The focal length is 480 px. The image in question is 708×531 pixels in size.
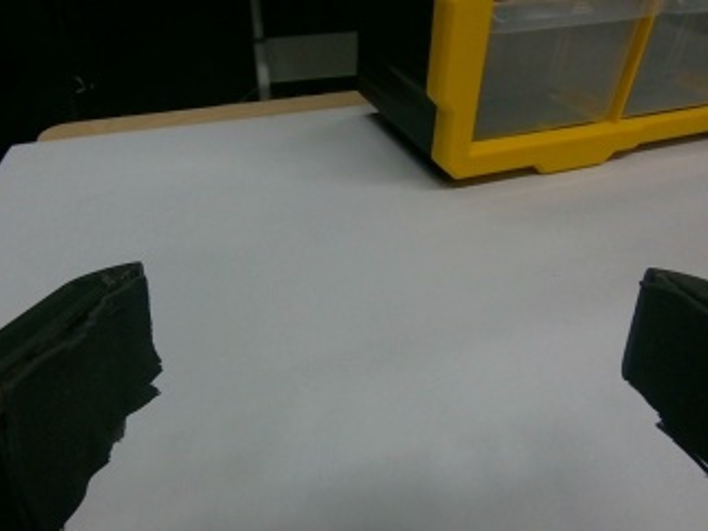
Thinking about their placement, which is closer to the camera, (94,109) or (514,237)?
(514,237)

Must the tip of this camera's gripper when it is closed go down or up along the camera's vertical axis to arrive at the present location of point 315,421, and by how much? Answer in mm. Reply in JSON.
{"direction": "down", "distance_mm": 48}

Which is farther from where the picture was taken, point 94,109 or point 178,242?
point 94,109

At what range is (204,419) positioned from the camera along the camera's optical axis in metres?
0.172

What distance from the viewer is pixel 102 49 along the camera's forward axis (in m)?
1.132

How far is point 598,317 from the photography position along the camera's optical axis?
21.6 cm

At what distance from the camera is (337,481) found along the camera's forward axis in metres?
0.154

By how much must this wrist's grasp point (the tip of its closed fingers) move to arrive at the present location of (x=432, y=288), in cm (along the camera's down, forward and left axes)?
(0.4, 11.7, -3.0)

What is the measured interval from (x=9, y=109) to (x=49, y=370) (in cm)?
125.3

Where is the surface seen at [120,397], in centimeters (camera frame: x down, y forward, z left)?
(2.2, 7.8, 3.8)

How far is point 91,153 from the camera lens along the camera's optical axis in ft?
1.133

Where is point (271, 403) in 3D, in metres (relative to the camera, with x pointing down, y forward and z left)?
(0.051, 0.178, 0.031)

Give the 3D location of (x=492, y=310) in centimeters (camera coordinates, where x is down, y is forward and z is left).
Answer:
(2.1, 21.9, -6.2)

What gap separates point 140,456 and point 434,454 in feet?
0.326

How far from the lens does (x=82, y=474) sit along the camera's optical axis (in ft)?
0.224

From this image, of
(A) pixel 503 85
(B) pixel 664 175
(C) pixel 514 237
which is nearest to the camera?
(C) pixel 514 237

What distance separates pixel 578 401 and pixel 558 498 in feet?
0.137

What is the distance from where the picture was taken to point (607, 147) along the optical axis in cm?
32.8

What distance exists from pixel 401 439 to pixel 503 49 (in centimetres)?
22.2

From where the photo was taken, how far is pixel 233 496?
0.150 metres

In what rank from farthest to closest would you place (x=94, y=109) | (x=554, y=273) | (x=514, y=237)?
(x=94, y=109) → (x=514, y=237) → (x=554, y=273)

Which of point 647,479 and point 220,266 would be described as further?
point 220,266

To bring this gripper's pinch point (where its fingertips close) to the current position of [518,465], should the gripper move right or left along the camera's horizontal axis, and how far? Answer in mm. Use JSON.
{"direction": "right", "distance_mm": 47}

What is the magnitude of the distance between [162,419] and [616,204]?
275 mm

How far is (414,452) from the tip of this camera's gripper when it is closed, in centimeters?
7.6

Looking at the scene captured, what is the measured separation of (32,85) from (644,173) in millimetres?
1189

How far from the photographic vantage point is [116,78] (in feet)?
3.862
